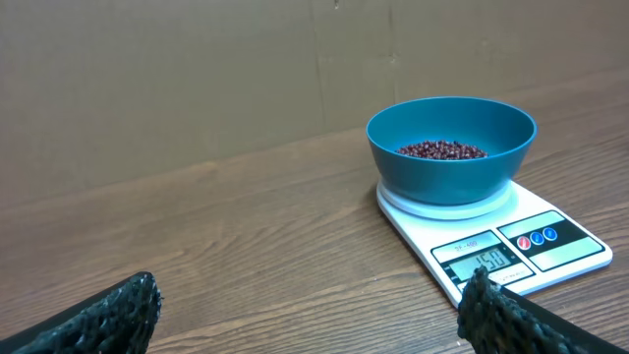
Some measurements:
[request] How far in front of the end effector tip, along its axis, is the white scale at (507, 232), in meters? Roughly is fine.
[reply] The white scale at (507, 232): 0.18 meters.
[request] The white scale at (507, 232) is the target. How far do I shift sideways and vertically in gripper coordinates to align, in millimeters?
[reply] Shift 183 millimeters to the right and 108 millimeters down.
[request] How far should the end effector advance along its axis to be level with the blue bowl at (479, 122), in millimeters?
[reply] That'd be 308 millimeters.
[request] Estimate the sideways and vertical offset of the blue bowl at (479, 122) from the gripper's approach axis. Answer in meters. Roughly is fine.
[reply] The in-plane displacement from the gripper axis to the blue bowl at (479, 122) amounts to 0.20 meters to the right and 0.04 meters down.
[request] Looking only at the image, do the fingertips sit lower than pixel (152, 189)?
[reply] Yes.
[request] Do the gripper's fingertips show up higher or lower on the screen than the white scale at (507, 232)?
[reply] In the camera image, the gripper's fingertips appear lower than the white scale at (507, 232).
